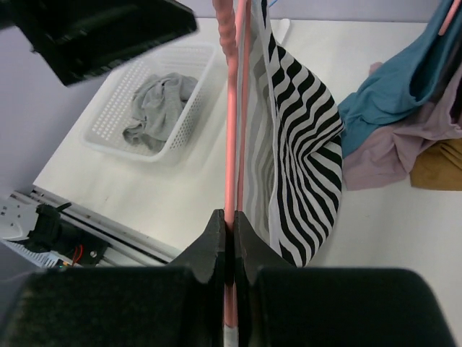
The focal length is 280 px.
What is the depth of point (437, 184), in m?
0.50
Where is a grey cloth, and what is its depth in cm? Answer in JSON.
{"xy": [159, 101], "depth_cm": 64.9}
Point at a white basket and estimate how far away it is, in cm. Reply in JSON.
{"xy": [191, 59], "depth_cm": 75.4}
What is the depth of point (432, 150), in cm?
52.2
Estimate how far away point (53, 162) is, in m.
0.82
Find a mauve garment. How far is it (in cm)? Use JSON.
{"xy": [382, 162], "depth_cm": 52.9}
